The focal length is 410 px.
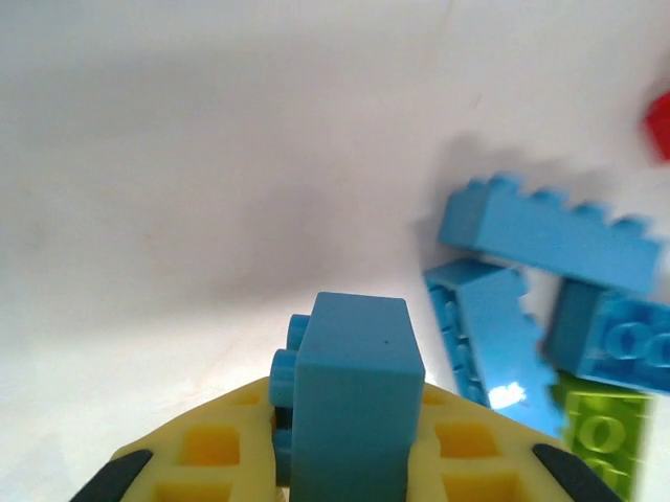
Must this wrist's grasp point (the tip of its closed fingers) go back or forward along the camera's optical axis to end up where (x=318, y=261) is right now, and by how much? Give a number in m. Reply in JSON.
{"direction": "forward", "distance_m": 0.052}

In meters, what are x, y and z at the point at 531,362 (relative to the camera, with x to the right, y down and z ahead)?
(0.060, 0.034, 0.126)

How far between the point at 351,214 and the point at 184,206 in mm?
57

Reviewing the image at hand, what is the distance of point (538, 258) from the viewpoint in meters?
0.123

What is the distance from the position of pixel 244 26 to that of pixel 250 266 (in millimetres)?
80

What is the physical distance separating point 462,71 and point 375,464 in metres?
0.133

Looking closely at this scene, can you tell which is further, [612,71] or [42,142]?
[612,71]

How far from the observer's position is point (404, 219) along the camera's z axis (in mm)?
148

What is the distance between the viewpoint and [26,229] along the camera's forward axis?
13.3 cm

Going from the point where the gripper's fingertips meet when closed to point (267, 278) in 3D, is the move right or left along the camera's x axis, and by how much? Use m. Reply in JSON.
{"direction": "left", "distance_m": 0.025}

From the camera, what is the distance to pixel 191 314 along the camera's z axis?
0.464 feet

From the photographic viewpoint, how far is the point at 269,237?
5.61 inches

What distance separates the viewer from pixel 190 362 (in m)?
0.143

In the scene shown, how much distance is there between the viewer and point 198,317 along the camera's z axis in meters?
0.142

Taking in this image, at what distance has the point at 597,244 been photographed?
0.125m

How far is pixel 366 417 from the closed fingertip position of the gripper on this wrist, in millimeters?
33

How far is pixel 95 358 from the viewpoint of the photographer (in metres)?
0.139

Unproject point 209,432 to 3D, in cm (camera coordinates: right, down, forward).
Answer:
(-2.1, 3.0, 6.8)

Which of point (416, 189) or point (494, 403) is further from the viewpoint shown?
point (416, 189)

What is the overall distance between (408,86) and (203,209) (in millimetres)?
83

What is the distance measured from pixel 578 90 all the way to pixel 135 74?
157 millimetres

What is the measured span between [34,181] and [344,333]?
121 mm

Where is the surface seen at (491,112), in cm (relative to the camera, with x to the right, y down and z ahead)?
(5.7, -5.0, 14.9)

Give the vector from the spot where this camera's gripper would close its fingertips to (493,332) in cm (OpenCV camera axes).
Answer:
(4.6, -1.0, 3.0)
